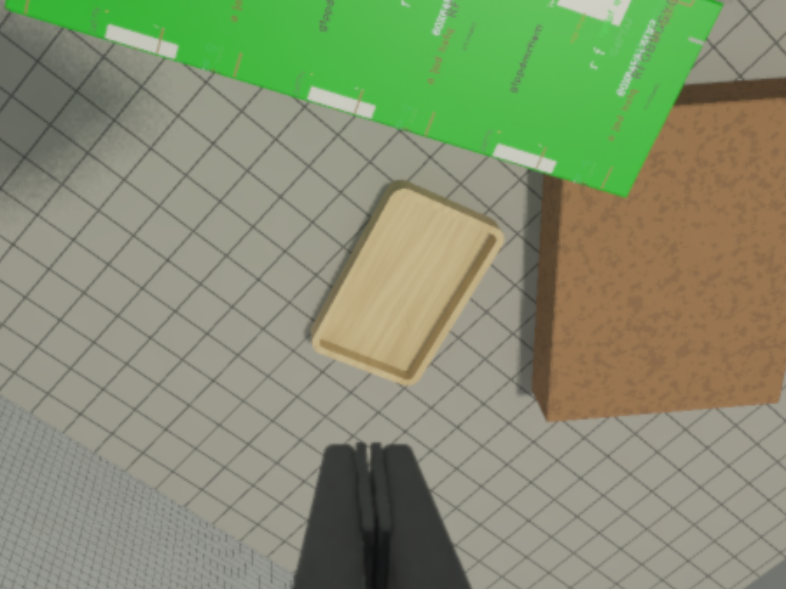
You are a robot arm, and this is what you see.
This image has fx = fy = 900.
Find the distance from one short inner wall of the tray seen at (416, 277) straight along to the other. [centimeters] 8.4
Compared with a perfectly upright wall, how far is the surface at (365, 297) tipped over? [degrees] 90
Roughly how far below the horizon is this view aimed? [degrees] 61
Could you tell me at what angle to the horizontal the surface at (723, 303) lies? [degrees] 0
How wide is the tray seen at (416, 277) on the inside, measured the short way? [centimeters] 5.0
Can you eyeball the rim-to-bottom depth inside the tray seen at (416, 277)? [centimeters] 0.8
